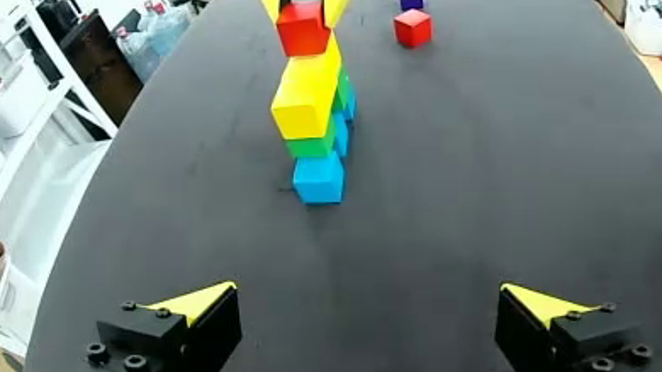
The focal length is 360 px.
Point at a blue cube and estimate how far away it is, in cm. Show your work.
Location: (318, 175)
Edge pixels: (319, 158), (319, 202)
Span in pixels = 202 − 158 = 44 px
Real span ≈ 3.4 cm
Distance = focal length × real span ÷ span in pixels = 360 × 3.4 ÷ 44 = 27.8 cm
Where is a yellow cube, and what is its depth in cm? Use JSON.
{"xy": [309, 78], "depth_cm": 23.7}
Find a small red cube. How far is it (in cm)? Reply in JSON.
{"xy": [411, 24], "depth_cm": 37.1}
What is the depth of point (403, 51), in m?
0.392
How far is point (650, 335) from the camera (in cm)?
15.8
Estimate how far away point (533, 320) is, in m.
0.079
